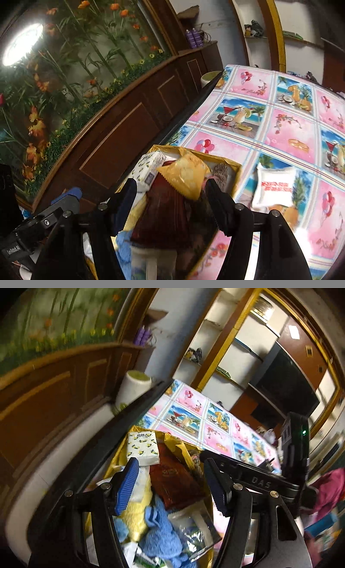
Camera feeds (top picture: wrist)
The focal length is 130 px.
distance camera to the dark wooden cabinet at column 129, row 129: 95.8 cm.
depth to the lemon-print tissue pack at column 149, row 170: 19.8 cm.
estimated 3D distance, pixel column 187, row 215 to the gold tray at column 235, row 168: 9.2 cm.
the gold tray at column 235, row 168 observed depth: 17.2 cm.
the gold snack bag at column 185, row 174 camera depth: 16.9 cm.
distance from camera to the dark red packet at column 163, row 215: 14.8 cm.
pixel column 187, row 215 z-depth: 14.8 cm.
